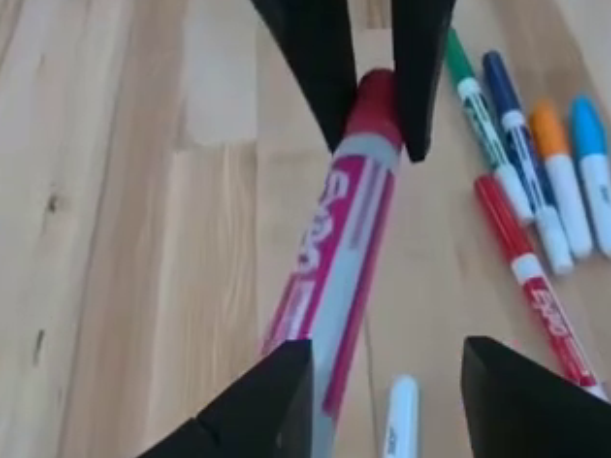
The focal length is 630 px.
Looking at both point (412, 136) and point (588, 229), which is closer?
point (412, 136)

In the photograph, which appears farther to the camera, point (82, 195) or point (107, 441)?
point (82, 195)

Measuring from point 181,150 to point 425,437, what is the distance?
189mm

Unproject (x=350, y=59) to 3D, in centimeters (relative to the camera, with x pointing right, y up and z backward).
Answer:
(1.2, 4.4, -16.7)

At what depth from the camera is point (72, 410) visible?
0.248m

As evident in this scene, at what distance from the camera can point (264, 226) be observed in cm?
29.2

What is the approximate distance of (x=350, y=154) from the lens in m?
0.150

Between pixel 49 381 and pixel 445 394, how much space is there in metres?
0.159

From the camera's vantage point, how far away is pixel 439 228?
280 mm

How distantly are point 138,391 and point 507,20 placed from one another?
11.10 inches

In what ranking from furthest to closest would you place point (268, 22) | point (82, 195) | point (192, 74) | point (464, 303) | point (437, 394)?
point (192, 74), point (82, 195), point (464, 303), point (437, 394), point (268, 22)

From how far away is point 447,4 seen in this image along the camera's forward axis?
0.137m

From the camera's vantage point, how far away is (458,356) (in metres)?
0.241

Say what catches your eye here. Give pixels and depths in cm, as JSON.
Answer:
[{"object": "big pink pen", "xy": [336, 264], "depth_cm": 12.8}]

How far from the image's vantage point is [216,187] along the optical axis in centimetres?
31.0

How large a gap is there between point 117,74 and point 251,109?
8.9 centimetres

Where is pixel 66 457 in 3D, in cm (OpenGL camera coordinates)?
(-9.0, -8.6, -23.7)

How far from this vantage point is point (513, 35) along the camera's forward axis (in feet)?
1.156
